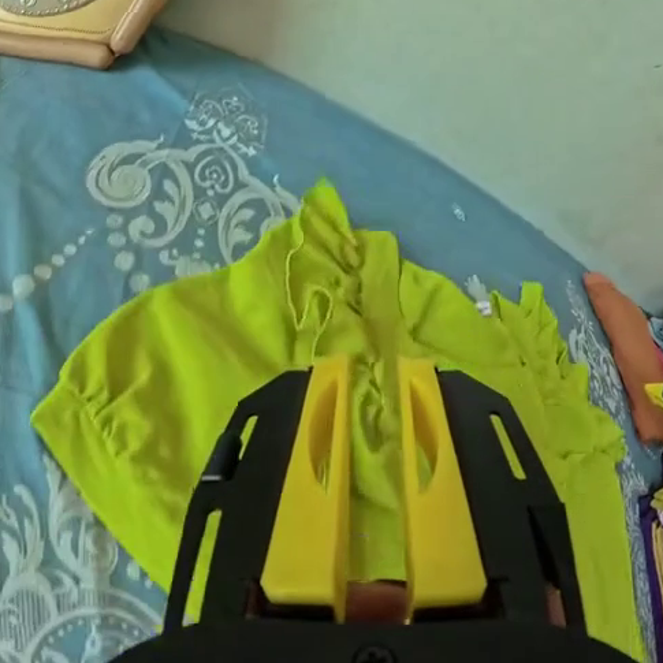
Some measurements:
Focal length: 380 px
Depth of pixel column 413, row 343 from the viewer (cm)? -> 44.8
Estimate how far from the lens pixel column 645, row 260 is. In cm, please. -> 97.4
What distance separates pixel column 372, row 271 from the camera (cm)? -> 44.0
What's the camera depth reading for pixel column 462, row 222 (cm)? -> 67.7
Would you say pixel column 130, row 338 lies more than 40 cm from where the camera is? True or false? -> False.
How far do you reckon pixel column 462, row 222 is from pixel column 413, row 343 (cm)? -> 34.8
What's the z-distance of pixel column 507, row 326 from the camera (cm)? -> 58.4
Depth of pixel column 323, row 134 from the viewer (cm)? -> 59.1
